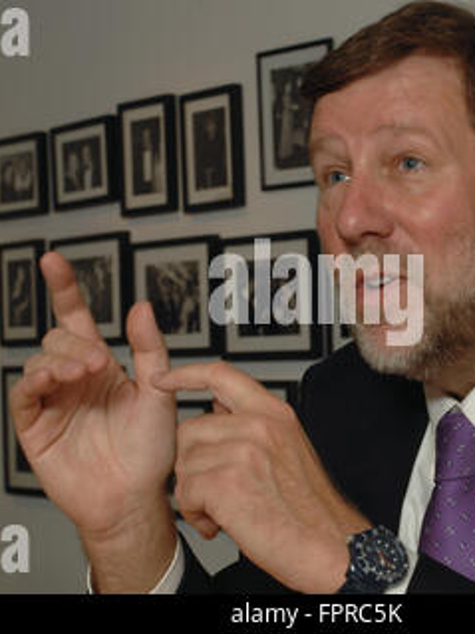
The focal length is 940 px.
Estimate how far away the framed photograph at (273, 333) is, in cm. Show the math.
Endpoints: (276, 232), (276, 359)
Real size ≈ 35.0 cm
Apparent size = 359 − 232 = 127 px
Distance = focal length × real size ÷ apparent size = 940 × 35.0 ÷ 127 = 259.1 cm
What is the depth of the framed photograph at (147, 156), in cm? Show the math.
Endpoints: (147, 98), (150, 215)
Real size ≈ 36.0 cm
Apparent size = √((150 − 147)² + (215 − 98)²) = 117 px
Distance = focal length × real size ÷ apparent size = 940 × 36.0 ÷ 117 = 289.2 cm
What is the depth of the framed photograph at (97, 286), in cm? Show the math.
Endpoints: (111, 232), (111, 343)
Real size ≈ 35.5 cm
Apparent size = 343 − 232 = 111 px
Distance = focal length × real size ÷ apparent size = 940 × 35.5 ÷ 111 = 300.6 cm
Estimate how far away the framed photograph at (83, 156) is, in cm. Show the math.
Endpoints: (83, 119), (83, 207)
Real size ≈ 28.6 cm
Apparent size = 207 − 119 = 88 px
Distance = focal length × real size ÷ apparent size = 940 × 28.6 ÷ 88 = 305.5 cm
